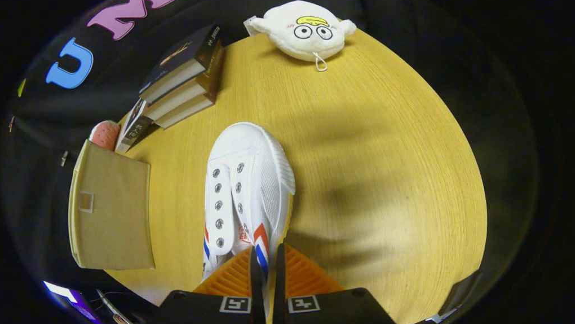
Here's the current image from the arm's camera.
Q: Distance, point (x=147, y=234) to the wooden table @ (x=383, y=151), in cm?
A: 45.3 cm
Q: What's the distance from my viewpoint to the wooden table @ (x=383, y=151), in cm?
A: 20.0 cm
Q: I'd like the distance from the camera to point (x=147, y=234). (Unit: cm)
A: 27.6 cm
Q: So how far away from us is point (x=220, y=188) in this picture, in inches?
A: 5.9 in
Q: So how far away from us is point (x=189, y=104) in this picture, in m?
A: 0.316 m
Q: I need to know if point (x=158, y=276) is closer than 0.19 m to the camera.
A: Nope
